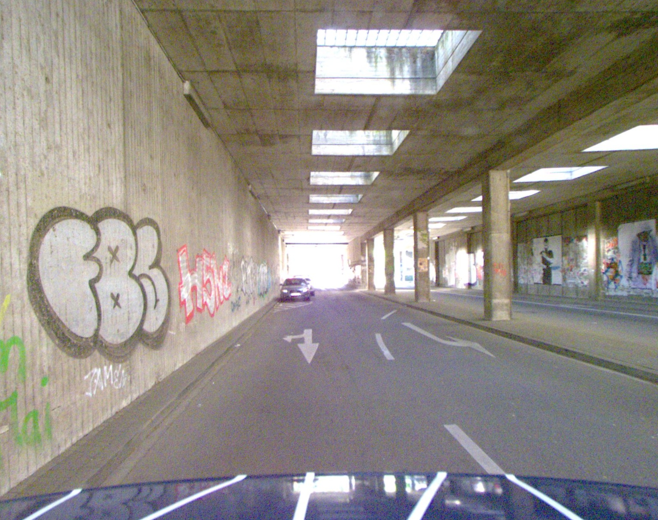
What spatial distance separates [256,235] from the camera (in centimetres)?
1637

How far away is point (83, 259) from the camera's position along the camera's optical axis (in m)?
3.58

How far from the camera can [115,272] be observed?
4219 mm

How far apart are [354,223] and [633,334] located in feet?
58.7

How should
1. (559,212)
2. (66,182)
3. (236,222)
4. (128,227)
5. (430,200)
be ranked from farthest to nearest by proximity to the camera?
1. (559,212)
2. (430,200)
3. (236,222)
4. (128,227)
5. (66,182)

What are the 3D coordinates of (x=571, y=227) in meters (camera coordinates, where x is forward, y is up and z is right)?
(20.47, 1.58, 12.20)

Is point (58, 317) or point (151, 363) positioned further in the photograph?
point (151, 363)

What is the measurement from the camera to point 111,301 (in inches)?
161

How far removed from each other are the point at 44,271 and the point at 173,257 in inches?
123

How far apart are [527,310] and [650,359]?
31.4 ft

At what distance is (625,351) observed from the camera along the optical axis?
7043 millimetres

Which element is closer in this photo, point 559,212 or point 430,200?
point 430,200

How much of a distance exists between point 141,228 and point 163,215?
849 millimetres

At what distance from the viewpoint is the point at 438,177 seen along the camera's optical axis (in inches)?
538

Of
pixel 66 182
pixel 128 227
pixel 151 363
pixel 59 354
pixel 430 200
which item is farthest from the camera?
pixel 430 200

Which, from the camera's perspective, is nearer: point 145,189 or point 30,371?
point 30,371

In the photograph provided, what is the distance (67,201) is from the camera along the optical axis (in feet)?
11.2

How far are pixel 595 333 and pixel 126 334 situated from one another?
10.4 meters

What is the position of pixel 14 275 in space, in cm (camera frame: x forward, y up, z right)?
(271, -12, -230)

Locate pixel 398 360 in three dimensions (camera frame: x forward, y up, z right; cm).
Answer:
(732, -191, 127)

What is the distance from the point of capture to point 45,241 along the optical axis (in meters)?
3.08

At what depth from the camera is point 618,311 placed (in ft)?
51.1

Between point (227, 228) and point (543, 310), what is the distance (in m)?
12.6
